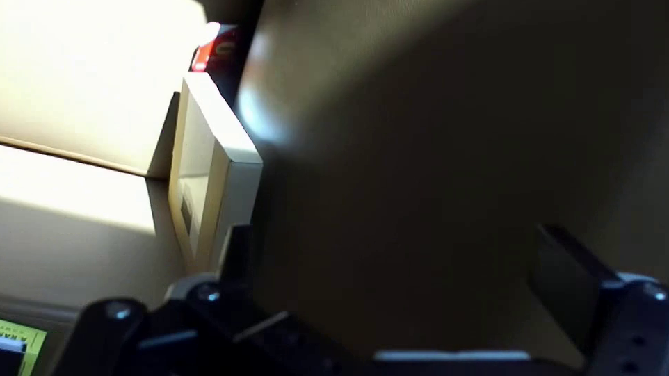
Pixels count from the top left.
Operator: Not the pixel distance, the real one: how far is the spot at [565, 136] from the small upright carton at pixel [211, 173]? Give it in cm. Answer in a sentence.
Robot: From the spot at [565, 136] to the small upright carton at pixel [211, 173] it is 26.8cm.
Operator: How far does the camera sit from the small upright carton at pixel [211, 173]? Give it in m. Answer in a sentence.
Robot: The estimated depth of the small upright carton at pixel [211, 173] from the camera is 0.416m.
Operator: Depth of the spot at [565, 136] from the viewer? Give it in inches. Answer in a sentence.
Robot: Along the camera's viewing axis, the spot at [565, 136] is 10.0in out.
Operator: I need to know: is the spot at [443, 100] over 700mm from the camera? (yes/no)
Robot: No.
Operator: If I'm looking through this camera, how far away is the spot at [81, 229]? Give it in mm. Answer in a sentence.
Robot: The camera is separated from the spot at [81, 229] by 504mm.
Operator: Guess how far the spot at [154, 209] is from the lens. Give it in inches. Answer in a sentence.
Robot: Along the camera's viewing axis, the spot at [154, 209] is 23.2in out.
